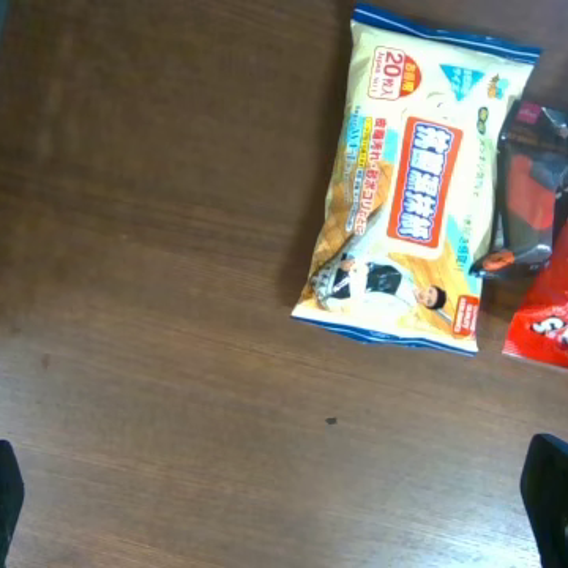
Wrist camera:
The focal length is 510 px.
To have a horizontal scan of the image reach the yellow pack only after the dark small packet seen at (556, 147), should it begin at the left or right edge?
Right.
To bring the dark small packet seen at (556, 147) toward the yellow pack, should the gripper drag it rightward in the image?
No.
